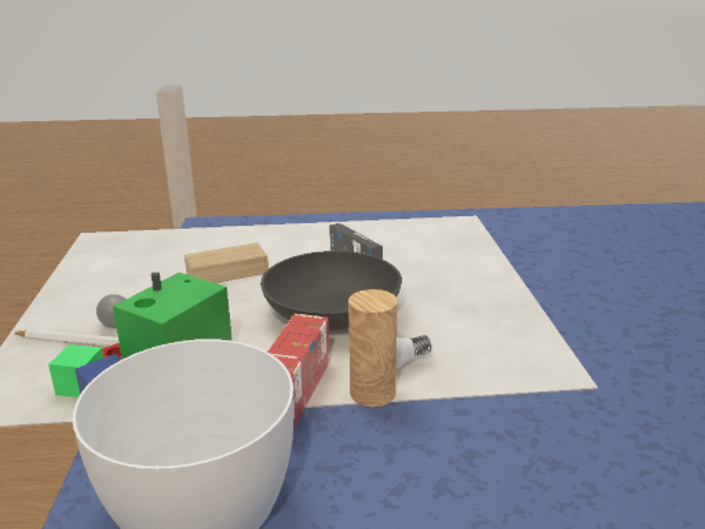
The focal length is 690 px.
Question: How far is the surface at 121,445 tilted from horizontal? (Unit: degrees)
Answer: around 76 deg

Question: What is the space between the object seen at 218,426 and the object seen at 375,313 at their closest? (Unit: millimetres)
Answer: around 78 mm

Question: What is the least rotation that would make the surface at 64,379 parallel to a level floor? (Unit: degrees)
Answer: around 90 deg

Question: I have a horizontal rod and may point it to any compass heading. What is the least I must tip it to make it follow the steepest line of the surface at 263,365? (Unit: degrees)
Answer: around 88 deg

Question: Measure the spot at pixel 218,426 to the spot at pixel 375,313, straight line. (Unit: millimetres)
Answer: around 135 mm

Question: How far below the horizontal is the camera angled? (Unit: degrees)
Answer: around 25 deg

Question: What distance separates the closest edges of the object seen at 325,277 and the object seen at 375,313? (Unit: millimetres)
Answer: around 50 mm

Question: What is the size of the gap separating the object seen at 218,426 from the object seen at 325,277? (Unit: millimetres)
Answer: around 126 mm

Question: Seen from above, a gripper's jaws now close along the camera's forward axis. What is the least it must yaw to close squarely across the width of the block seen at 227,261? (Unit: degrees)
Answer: around 23 deg

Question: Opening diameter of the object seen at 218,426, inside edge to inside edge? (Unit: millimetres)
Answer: around 123 mm

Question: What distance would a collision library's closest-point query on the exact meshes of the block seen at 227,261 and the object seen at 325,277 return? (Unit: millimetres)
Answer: around 50 mm

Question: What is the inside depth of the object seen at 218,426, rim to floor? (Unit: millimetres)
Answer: around 78 mm

